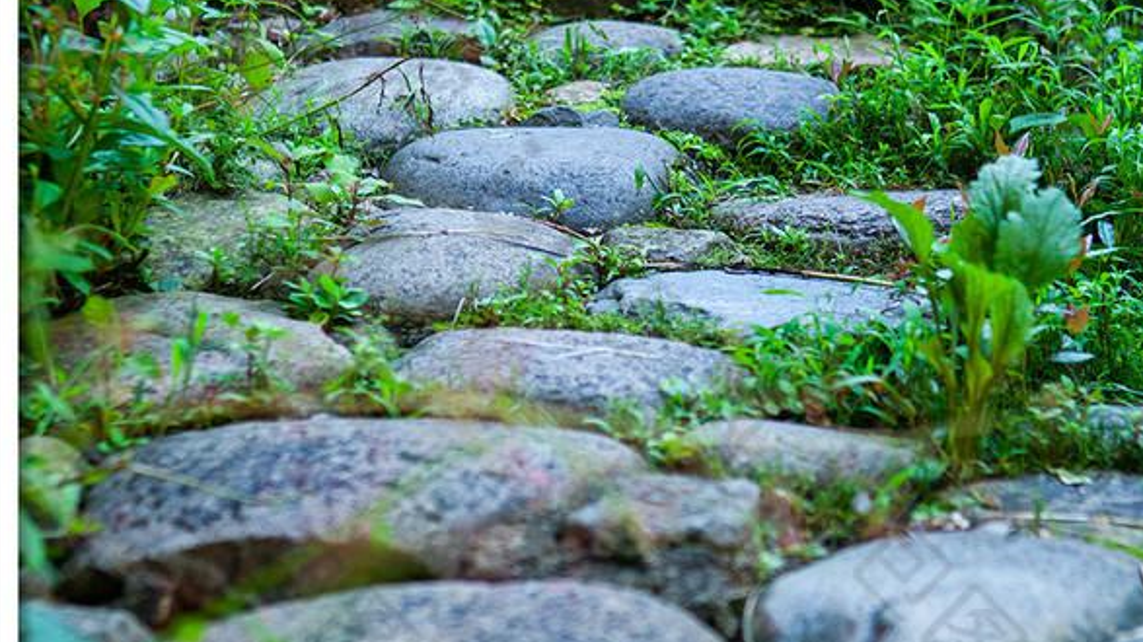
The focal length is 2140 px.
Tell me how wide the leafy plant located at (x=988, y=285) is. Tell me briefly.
It's about 16 cm across.

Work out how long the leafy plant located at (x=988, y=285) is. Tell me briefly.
It's 26 cm long.

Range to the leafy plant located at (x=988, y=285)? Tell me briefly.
Close to 168 cm.

